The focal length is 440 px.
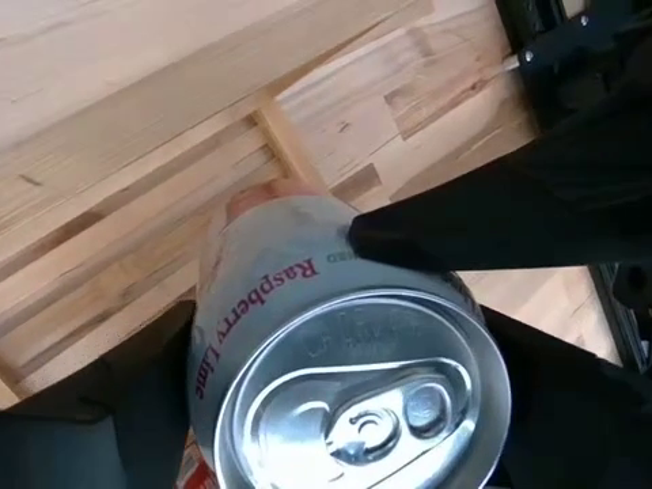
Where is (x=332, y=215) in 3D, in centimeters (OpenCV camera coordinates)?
(0.1, -0.7, 9.9)

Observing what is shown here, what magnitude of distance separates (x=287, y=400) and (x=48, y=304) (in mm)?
237

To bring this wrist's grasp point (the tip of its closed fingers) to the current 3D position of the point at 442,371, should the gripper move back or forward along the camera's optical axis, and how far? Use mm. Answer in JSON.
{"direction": "back", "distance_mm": 28}

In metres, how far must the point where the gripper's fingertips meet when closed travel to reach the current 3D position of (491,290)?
0.383

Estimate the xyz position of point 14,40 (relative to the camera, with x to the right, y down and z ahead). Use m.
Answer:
(-0.181, -0.119, 0.243)

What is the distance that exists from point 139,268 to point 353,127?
0.665 ft

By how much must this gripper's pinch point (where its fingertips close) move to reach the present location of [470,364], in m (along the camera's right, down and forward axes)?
(0.023, 0.004, -0.025)

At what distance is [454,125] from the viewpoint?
0.423m

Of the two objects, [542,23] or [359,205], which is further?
[542,23]

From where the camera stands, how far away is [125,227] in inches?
10.77

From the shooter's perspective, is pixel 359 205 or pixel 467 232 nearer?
pixel 467 232

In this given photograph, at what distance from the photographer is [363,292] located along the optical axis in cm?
7.5

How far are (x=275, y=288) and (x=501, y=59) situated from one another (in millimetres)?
464

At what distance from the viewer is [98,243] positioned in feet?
0.871

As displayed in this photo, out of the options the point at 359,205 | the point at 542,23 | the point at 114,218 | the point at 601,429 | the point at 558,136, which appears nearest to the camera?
the point at 601,429

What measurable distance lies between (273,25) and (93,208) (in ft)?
0.594

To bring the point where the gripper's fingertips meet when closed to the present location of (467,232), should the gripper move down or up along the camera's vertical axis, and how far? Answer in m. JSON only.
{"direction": "up", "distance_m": 0.020}

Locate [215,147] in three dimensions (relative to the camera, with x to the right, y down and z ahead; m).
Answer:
(-0.078, -0.068, 0.303)

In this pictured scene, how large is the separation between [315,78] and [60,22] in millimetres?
178

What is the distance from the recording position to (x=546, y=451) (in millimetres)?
77

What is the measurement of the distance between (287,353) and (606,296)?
23.27 inches

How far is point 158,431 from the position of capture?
0.247 feet

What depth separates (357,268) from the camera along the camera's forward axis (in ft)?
0.259

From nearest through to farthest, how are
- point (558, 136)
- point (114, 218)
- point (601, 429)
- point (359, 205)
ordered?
point (601, 429), point (558, 136), point (114, 218), point (359, 205)

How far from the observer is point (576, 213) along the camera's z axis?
70mm

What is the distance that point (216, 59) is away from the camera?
134 mm

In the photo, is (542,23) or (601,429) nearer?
(601,429)
